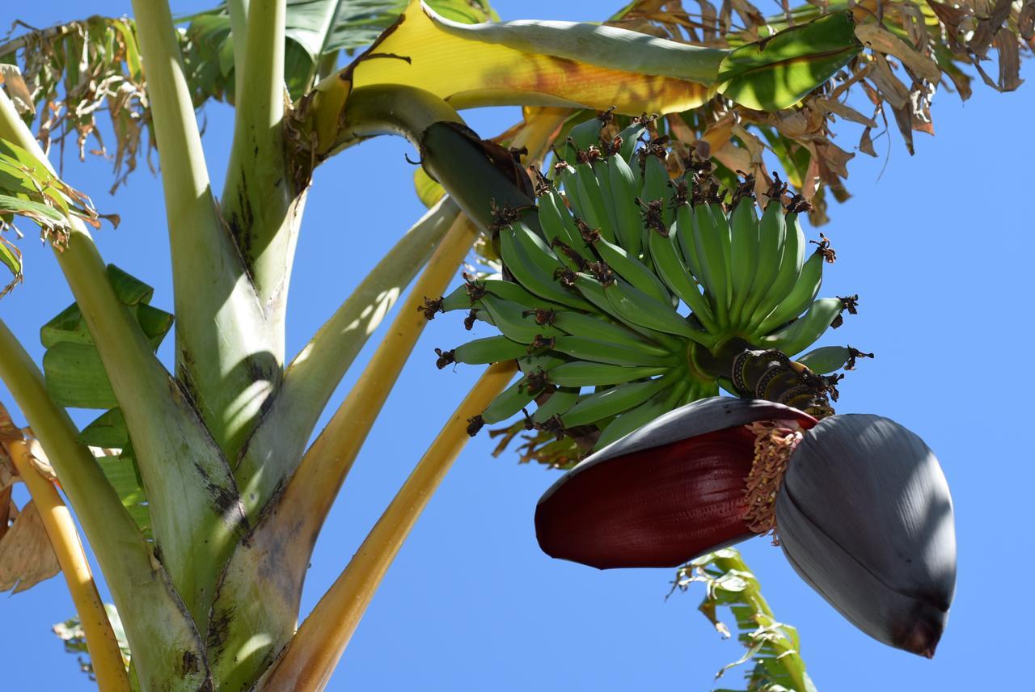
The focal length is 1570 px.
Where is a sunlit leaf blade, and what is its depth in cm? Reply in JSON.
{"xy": [789, 63], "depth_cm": 157.4}
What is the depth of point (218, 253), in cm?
172.7
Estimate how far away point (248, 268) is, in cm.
175.5
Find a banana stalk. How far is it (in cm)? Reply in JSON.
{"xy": [377, 554], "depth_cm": 166.0}
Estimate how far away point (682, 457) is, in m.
1.302
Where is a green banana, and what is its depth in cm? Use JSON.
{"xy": [742, 255], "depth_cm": 141.3}
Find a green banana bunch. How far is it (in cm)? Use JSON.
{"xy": [639, 288], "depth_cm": 141.6}
